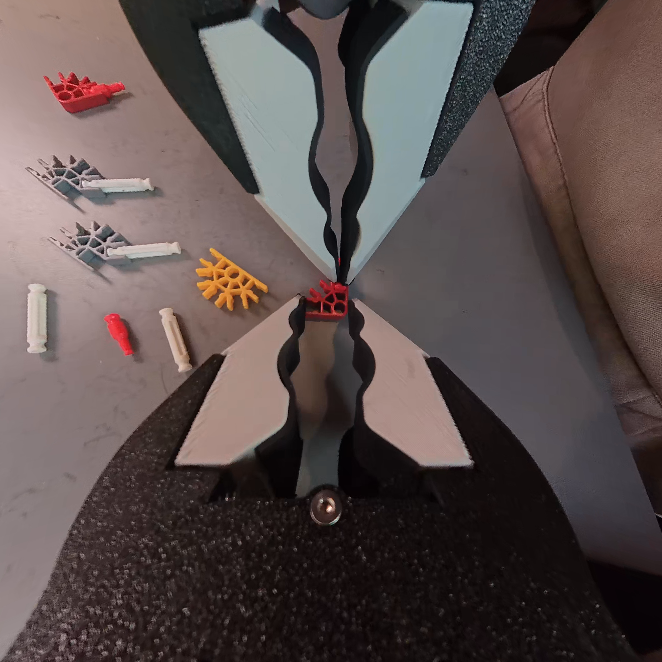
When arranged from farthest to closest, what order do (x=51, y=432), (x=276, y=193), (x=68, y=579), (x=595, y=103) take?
(x=595, y=103), (x=51, y=432), (x=276, y=193), (x=68, y=579)

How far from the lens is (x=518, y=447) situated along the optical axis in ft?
0.220

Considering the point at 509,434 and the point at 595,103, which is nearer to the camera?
the point at 509,434

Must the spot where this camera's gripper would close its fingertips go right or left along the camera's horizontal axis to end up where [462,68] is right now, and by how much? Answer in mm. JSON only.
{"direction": "right", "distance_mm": 34}

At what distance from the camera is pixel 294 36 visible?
71mm

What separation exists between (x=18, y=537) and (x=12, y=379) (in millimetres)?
65

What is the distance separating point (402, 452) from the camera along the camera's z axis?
0.216 feet

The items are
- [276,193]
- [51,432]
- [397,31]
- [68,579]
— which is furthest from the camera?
[51,432]

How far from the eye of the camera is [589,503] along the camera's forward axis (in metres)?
0.147

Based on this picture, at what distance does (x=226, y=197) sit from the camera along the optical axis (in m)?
0.166

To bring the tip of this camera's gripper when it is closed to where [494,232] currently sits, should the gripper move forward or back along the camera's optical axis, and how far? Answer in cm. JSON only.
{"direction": "forward", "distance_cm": 3.4}

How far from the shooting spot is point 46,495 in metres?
0.117

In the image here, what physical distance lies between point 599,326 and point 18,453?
1.023 feet

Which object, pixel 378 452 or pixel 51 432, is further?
pixel 51 432

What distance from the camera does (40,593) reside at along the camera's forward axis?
10.9cm

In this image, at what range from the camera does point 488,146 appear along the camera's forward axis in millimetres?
206

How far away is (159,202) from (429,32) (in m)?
0.153

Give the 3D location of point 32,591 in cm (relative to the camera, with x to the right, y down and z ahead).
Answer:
(-11.6, 10.2, 10.8)

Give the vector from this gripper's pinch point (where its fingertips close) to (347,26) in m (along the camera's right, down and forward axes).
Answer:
(0.005, -0.078, -0.068)

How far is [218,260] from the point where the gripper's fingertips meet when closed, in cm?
6.7

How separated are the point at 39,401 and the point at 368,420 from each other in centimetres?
15.1

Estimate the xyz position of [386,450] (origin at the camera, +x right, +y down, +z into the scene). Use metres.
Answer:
(0.014, 0.030, 0.068)

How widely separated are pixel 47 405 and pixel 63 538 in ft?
0.184

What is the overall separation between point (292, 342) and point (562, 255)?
7.77 inches

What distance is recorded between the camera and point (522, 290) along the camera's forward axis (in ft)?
0.581

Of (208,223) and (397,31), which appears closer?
(397,31)

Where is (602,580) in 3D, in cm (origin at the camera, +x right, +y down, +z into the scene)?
(12.7, 11.7, 13.0)
